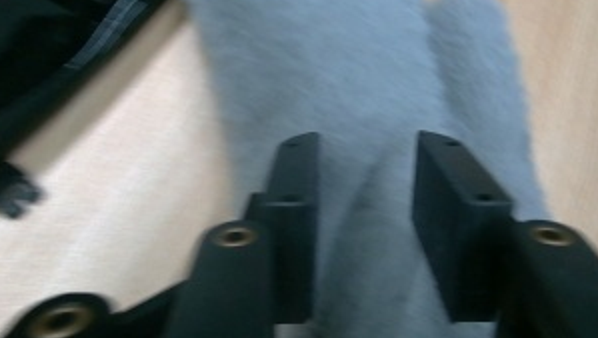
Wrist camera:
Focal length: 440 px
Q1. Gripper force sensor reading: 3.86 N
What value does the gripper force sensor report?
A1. 3.86 N

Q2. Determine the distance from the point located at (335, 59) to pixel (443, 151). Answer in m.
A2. 0.064 metres

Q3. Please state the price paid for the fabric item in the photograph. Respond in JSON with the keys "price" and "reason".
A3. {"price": null, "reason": "The price cannot be determined from the photograph."}

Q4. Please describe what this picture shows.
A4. The picture shows a slightly blurred view of the two dark jaws of a gripper positioned over a soft, grey-blue piece of fabric on a light wood-coloured surface, with a black object at the upper left.

